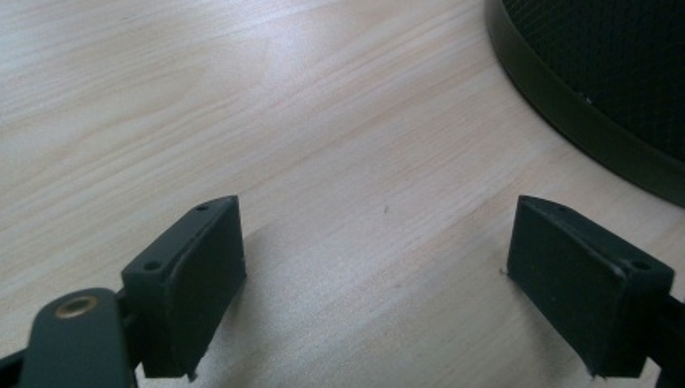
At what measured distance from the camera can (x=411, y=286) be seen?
105 mm

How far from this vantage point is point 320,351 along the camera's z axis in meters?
0.10

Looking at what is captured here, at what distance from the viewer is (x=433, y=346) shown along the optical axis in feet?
0.32

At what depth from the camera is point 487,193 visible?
120 millimetres

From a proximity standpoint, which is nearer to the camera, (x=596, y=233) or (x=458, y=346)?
(x=596, y=233)

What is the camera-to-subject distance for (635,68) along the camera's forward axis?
0.10m

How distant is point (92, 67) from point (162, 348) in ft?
0.45

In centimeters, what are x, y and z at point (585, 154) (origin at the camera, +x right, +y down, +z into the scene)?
(8.9, -1.5, 12.7)

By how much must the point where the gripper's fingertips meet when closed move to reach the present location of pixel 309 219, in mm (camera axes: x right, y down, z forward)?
(-20, 1, 1)

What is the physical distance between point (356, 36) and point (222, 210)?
0.11 metres

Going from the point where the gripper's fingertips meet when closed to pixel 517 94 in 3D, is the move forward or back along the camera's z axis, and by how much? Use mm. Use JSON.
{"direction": "forward", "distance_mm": 27}

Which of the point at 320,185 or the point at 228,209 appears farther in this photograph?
the point at 320,185

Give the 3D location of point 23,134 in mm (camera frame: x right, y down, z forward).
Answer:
(-118, -22, 129)

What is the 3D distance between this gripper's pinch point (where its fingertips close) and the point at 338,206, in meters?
0.01

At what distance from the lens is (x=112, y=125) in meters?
0.13

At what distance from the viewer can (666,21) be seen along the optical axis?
95 millimetres

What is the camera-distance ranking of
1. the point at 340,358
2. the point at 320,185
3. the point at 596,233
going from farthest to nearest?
the point at 320,185, the point at 340,358, the point at 596,233

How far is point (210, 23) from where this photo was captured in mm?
159

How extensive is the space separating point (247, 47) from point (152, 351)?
0.422 feet

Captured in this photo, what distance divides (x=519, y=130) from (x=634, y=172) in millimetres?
39

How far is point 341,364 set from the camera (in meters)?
0.10

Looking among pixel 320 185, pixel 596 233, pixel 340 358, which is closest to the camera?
pixel 596 233

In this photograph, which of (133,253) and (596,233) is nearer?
(596,233)

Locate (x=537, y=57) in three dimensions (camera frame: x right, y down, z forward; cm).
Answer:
(7.1, -5.0, 12.7)

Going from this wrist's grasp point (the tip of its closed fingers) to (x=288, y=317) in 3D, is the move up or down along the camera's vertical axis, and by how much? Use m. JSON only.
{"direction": "down", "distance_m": 0.028}

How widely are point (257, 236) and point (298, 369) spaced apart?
0.134 feet

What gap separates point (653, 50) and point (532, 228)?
68 mm
